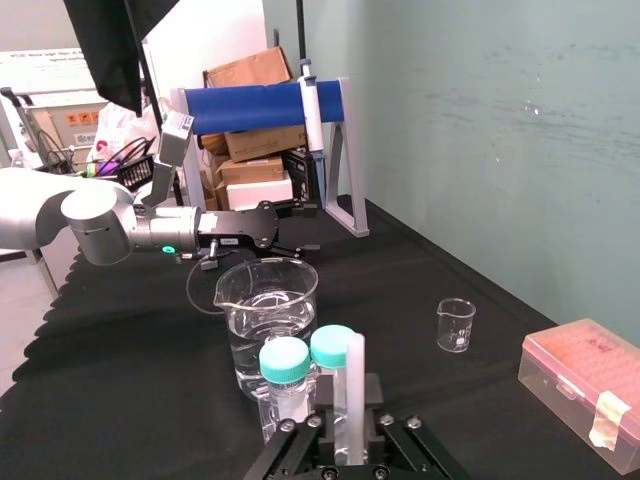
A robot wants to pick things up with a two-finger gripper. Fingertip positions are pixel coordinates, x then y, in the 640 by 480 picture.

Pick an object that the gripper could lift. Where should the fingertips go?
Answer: [[427, 324], [482, 334]]

